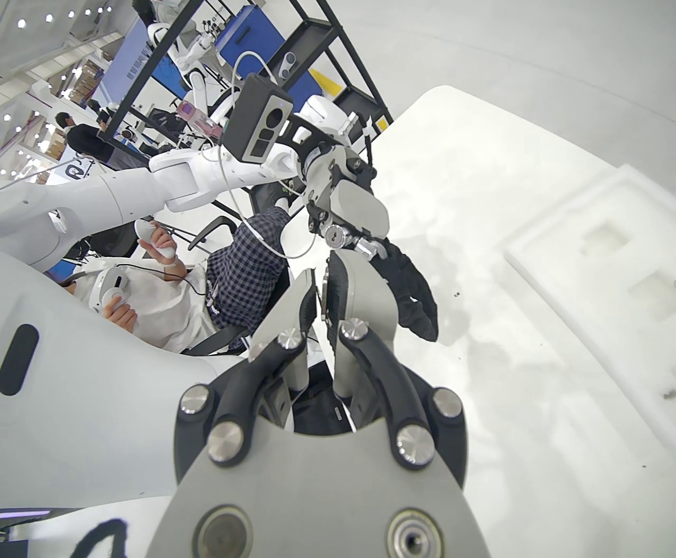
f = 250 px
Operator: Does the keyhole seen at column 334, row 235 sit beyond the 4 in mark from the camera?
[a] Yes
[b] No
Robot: [a]
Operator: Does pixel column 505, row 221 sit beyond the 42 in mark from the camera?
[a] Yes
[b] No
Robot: [b]
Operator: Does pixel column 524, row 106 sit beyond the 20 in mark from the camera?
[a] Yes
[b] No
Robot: [a]
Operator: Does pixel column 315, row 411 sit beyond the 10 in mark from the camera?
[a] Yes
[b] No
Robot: [a]
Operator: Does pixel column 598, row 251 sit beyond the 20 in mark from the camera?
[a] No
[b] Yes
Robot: [a]
